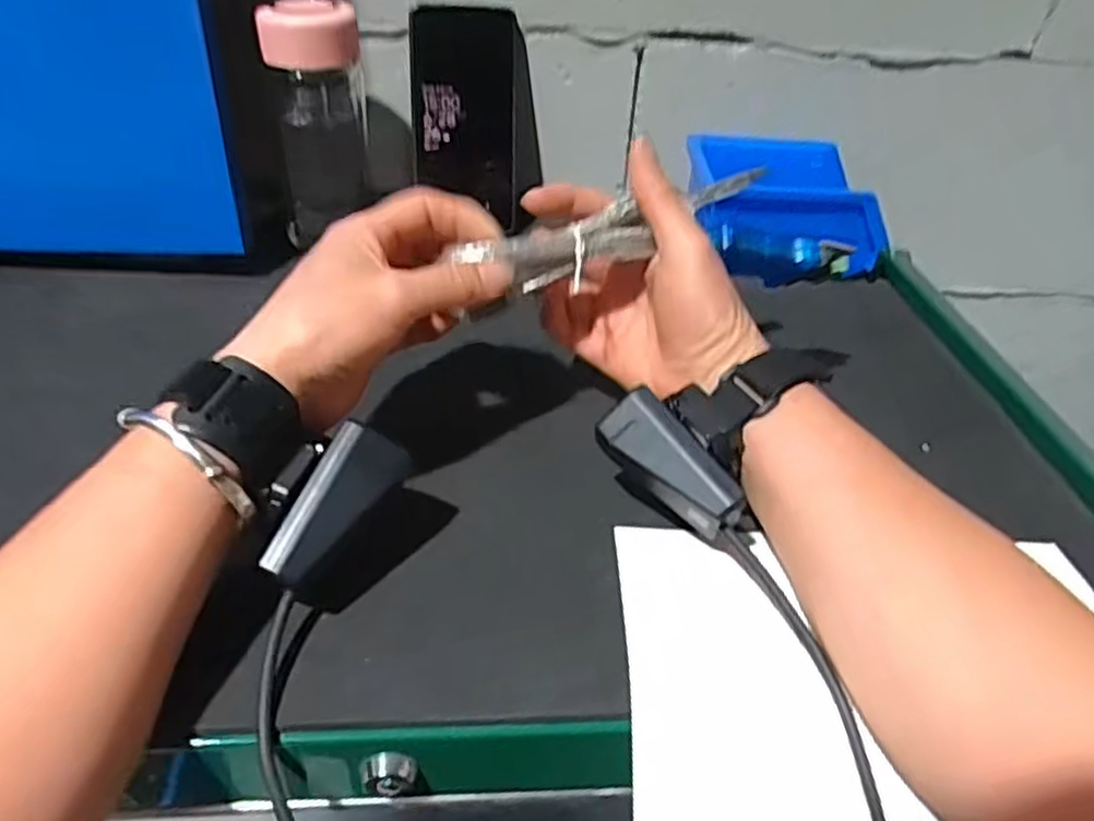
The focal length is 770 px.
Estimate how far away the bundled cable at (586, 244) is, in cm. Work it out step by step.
Opposite edges: (453, 262), (764, 168)
Real size across the view: about 16.2 cm
Size in pixels = sqrt((764 - 453)^2 + (262 - 168)^2) = 325 px
Distance from the camera = focal length * real size / size in pixels = 770 * 16.2 / 325 = 38.4 cm
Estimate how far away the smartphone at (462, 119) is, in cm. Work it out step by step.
Opposite edges: (509, 10), (506, 232)
Real size across the view: about 16.8 cm
Size in pixels = sqrt((509 - 506)^2 + (232 - 10)^2) = 222 px
Distance from the camera = focal length * real size / size in pixels = 770 * 16.8 / 222 = 58.3 cm
